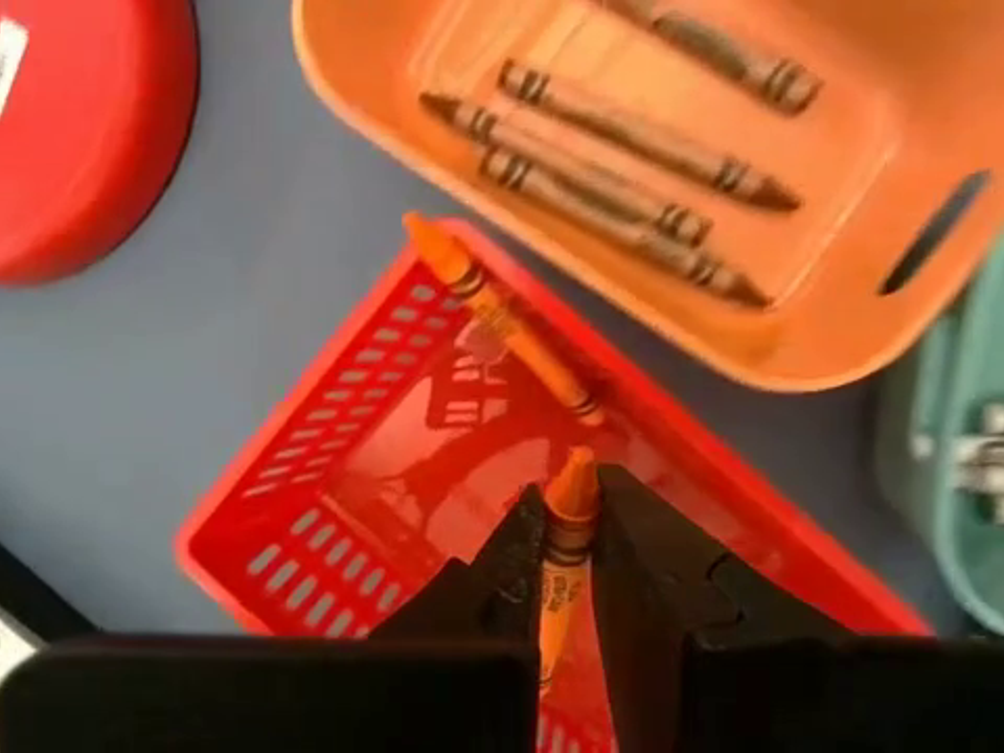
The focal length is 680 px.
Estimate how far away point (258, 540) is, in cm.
18.9
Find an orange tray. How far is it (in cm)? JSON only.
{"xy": [967, 82], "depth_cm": 16.1}
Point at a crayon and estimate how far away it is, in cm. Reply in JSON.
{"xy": [536, 86], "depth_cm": 19.3}
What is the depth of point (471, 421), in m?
0.21
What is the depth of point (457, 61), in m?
0.20
